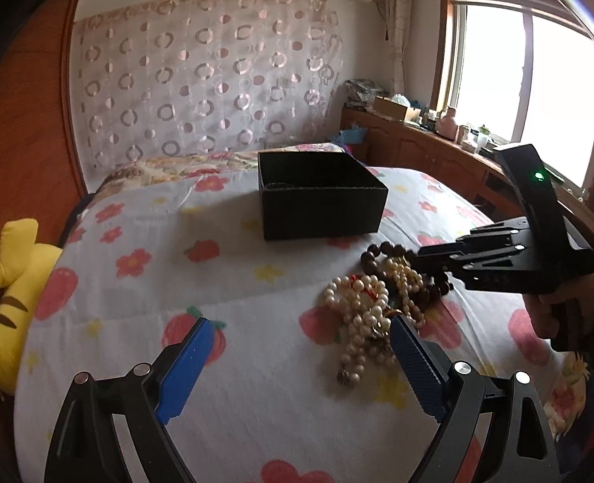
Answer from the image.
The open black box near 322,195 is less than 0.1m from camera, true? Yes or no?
No.
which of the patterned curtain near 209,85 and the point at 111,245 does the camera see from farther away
The patterned curtain near 209,85.
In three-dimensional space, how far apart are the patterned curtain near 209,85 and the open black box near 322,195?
1.92m.
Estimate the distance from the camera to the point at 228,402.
0.12m.
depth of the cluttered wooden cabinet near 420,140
1.36m.
